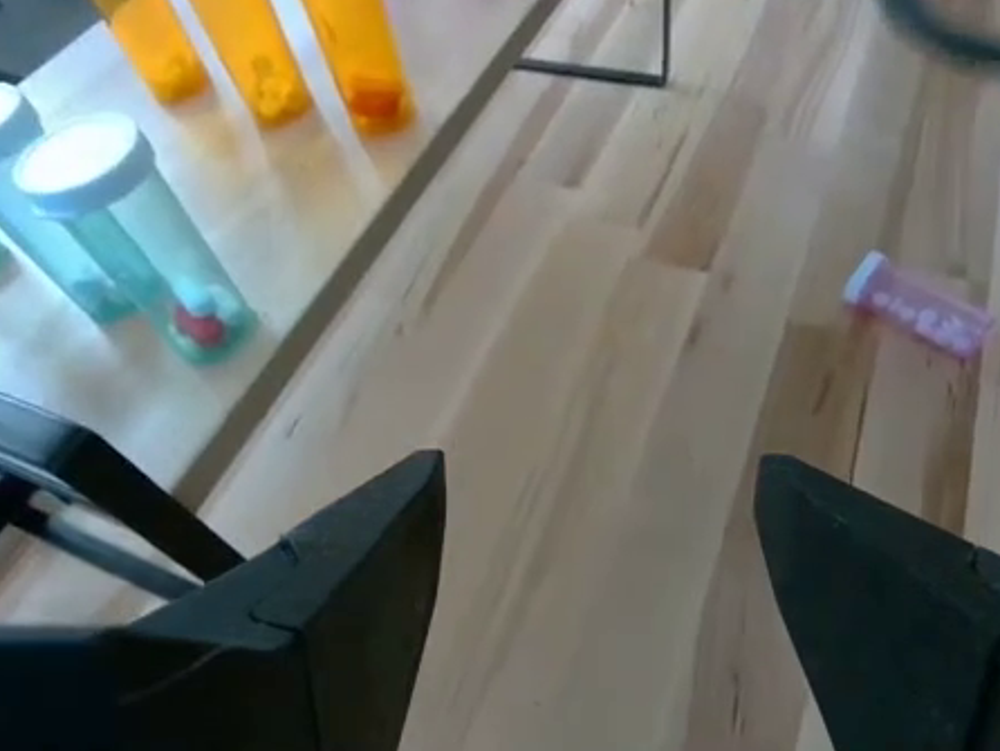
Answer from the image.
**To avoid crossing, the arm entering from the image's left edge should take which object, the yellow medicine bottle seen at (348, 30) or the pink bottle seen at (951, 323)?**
The yellow medicine bottle

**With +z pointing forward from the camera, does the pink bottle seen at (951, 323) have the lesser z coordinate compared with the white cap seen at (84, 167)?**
No

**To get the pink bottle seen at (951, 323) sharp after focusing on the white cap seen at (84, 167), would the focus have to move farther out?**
Yes

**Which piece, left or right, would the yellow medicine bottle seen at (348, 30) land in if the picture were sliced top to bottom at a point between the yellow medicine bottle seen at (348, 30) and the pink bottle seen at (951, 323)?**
Left

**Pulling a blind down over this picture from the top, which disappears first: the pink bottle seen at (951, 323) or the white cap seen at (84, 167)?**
The white cap

